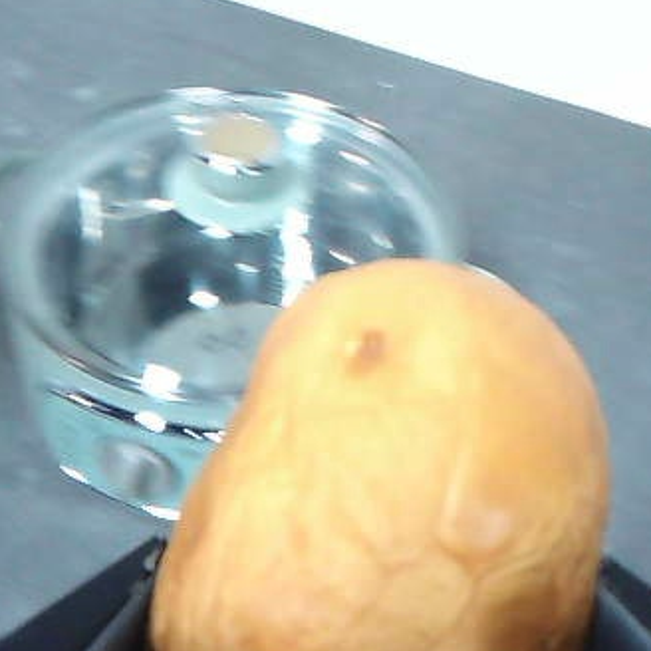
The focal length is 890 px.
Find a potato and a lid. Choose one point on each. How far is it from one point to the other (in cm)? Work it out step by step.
Potato: at (376, 588), depth ≈ 8.5 cm
Lid: at (155, 239), depth ≈ 56.5 cm
Offset in the image plane ≈ 17.9 cm
Depth offset = 56.5 − 8.5 = 48.0 cm
Total distance = √(offset in the image plane² + depth offset²) = √(17.9² + 48.0²) = 51.2 cm
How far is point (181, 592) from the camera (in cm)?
9.6
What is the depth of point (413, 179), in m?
0.518
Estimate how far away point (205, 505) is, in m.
0.096
